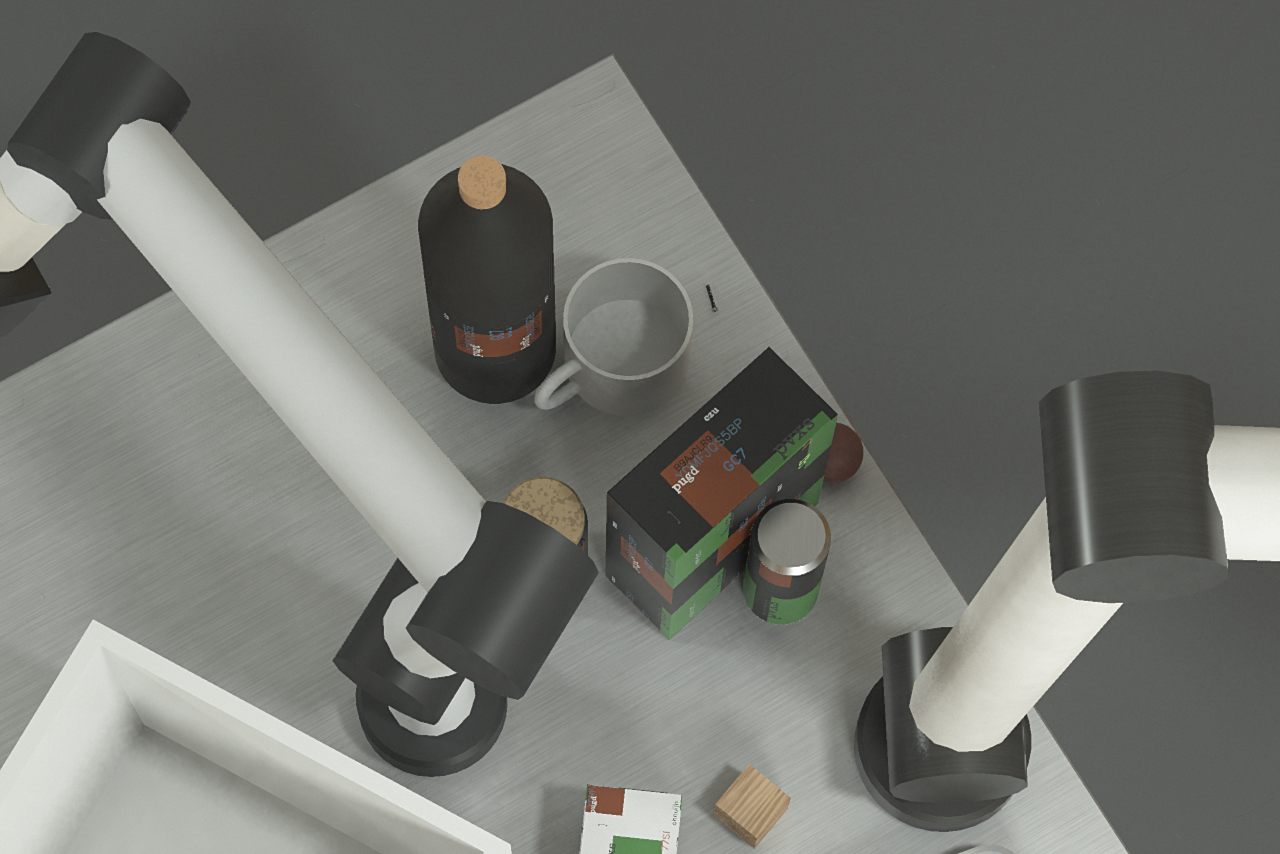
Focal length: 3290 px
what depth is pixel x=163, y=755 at 2.26 m
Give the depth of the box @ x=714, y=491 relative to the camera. 2.12 m
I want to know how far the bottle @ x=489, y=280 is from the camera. 2.12 m
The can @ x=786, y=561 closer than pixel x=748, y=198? yes
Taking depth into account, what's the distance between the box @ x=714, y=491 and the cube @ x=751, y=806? 0.24 m
